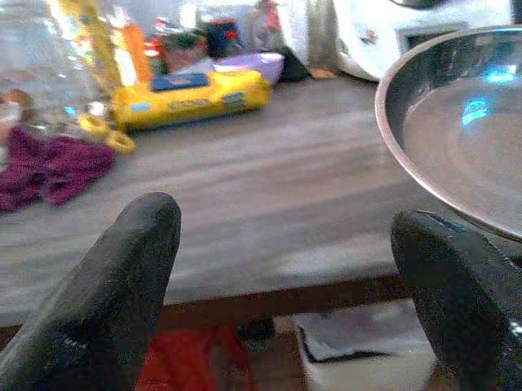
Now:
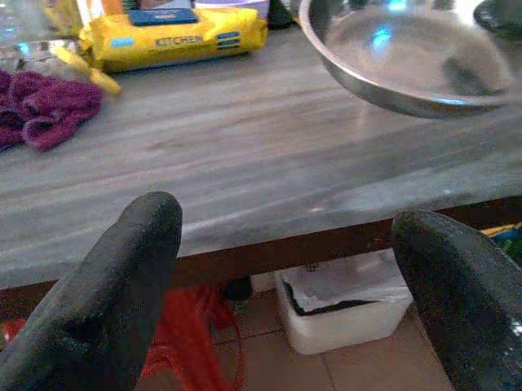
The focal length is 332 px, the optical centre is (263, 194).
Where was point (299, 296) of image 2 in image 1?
[312, 343]
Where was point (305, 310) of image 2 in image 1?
[317, 358]
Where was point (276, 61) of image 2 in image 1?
[273, 120]
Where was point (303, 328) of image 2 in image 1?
[315, 376]
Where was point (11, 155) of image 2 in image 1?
[30, 209]
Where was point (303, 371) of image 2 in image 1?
out of view
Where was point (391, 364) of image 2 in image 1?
out of view
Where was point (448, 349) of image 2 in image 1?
on the gripper
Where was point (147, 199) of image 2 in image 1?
on the gripper
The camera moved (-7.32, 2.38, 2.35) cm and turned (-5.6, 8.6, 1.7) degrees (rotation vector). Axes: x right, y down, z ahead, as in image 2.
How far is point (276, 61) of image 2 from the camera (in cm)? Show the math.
Same point in image 1: (273, 120)
Lens distortion: small
Corrected for the turn = (273, 120) rotated by (5.6, -8.6, -1.7) degrees = (220, 85)
Parallax in x = 220 − 276 = -56 px
Pixels from centre = 220 − 263 = -43 px
Depth = (focal length × move right − pixels from centre × move ahead) ÷ parallax = (332 × (-7.32) − (-43) × 2.35) ÷ (-56) = (-2430.24 − (-101.05)) ÷ (-56) = -2329.19 ÷ (-56) = 41.6 cm
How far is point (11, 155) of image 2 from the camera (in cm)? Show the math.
Same point in image 1: (30, 209)
Lens distortion: small
Corrected for the turn = (30, 209) rotated by (5.6, -8.6, -1.7) degrees = (-53, 185)
Parallax in x = -53 − 11 = -64 px
Pixels from centre = -53 − 263 = -316 px
Depth = (focal length × move right − pixels from centre × move ahead) ÷ parallax = (332 × (-7.32) − (-316) × 2.35) ÷ (-64) = (-2430.24 − (-742.6)) ÷ (-64) = -1687.64 ÷ (-64) = 26.4 cm
